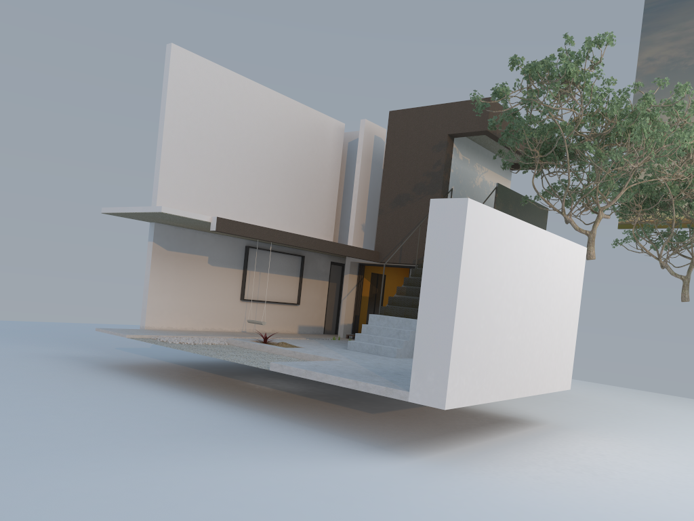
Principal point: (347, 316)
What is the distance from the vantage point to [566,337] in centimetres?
952

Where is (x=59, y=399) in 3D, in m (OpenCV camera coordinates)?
(-3.86, 1.11, 8.05)

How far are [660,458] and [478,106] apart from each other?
6284 millimetres

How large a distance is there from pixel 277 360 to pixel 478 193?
26.7 feet

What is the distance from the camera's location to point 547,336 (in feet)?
29.2

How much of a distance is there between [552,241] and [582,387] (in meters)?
8.98

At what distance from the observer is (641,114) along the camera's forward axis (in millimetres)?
10423

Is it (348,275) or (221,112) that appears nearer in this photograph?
(221,112)

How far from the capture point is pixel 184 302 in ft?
42.4

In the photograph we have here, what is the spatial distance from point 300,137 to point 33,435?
35.5 ft

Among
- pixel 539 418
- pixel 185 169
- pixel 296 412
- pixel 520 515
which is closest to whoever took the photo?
pixel 520 515

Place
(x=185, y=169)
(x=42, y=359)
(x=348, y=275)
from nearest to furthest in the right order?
(x=42, y=359) → (x=185, y=169) → (x=348, y=275)

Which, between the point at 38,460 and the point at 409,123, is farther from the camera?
the point at 409,123

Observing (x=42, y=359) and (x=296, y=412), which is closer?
(x=296, y=412)

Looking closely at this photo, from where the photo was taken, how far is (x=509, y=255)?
757cm

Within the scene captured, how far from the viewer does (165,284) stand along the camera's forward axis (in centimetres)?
1250

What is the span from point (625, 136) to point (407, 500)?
8.95 m

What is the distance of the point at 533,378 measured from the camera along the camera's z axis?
28.3 feet

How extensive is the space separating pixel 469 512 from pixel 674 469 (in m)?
4.05

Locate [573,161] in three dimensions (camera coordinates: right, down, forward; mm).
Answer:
(4611, -3179, 12206)

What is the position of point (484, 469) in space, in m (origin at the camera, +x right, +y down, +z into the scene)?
(1.56, 1.72, 6.79)

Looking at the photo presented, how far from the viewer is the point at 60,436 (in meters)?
6.31

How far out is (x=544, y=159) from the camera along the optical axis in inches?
470
